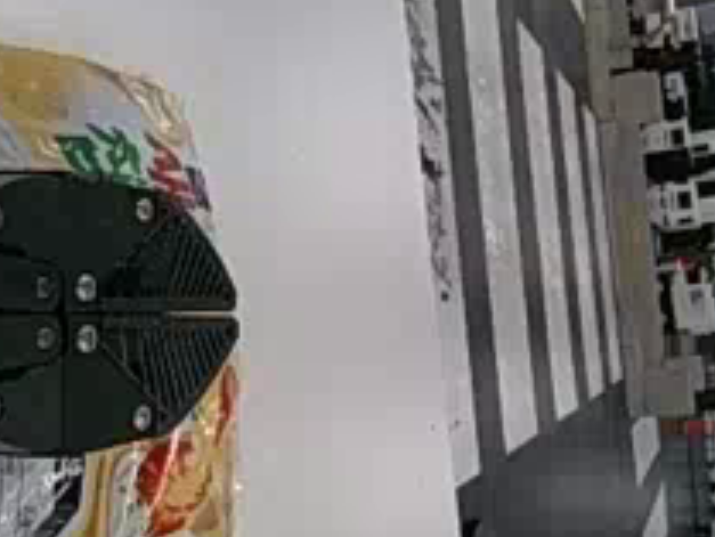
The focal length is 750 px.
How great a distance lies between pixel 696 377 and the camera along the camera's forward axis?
730.0cm

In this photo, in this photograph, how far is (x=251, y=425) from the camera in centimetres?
37.9

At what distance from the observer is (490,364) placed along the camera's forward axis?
3034 millimetres

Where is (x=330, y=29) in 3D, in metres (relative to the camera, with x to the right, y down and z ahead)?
(-0.016, -0.158, 0.509)

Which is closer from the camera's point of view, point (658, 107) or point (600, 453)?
point (600, 453)

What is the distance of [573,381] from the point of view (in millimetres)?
4339

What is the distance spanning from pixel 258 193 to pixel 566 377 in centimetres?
401.3

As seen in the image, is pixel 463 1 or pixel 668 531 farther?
pixel 668 531

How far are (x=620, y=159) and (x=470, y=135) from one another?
425.1 cm

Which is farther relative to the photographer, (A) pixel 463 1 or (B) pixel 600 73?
(B) pixel 600 73

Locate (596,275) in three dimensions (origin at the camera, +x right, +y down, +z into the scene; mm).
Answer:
(1817, 50, 5446)

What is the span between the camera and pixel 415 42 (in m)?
2.69

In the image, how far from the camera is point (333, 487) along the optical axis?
43.7cm

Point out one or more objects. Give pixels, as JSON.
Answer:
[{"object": "bag", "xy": [165, 494]}]

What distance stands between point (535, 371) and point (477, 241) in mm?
917

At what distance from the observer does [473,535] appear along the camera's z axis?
2.59 metres

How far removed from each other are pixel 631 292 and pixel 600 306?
1326 mm

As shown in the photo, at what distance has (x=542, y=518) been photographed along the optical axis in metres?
3.43
